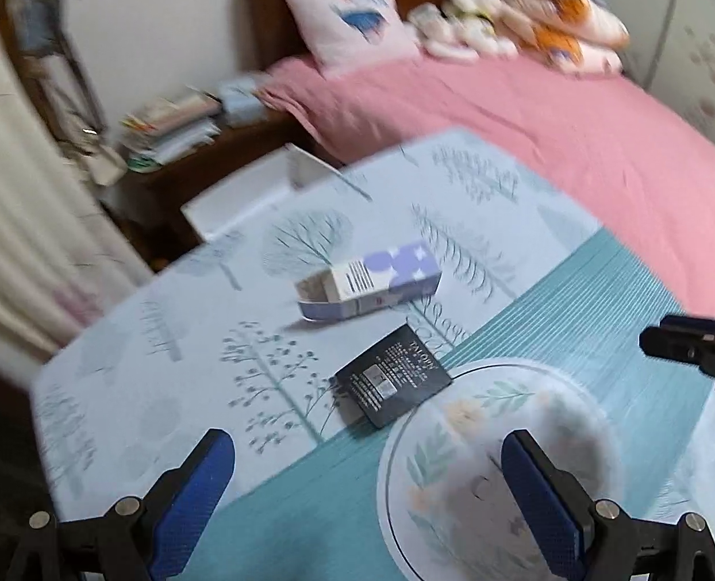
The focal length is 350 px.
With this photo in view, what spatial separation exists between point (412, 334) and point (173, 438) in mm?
206

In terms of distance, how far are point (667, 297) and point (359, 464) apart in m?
0.377

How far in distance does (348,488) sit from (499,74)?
120.2 centimetres

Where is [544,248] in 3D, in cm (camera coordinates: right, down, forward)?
(18.9, -4.8, 32.5)

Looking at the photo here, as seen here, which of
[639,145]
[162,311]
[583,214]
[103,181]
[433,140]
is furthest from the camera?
[639,145]

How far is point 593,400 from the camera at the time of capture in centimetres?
23.4

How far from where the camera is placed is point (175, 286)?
31.6cm

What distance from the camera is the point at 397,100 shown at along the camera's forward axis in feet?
2.488

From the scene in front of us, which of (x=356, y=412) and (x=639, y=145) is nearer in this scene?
(x=356, y=412)

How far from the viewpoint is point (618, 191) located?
0.602m

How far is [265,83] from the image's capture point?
0.883 m

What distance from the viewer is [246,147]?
0.834 metres

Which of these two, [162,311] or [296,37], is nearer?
[162,311]

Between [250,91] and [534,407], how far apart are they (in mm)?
984

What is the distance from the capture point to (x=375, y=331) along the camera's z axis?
279mm

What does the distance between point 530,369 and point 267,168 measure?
757 mm

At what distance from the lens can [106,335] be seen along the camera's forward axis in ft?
0.945

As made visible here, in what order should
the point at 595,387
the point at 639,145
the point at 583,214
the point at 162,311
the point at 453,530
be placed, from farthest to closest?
the point at 639,145, the point at 583,214, the point at 162,311, the point at 595,387, the point at 453,530

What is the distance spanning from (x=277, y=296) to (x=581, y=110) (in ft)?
3.605

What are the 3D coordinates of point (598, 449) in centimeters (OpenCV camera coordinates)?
(19.1, 11.8, 21.1)

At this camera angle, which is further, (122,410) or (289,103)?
(289,103)

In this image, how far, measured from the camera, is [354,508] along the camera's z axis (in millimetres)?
203

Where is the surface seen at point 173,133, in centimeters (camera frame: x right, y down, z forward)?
(-46.0, -41.3, 75.1)
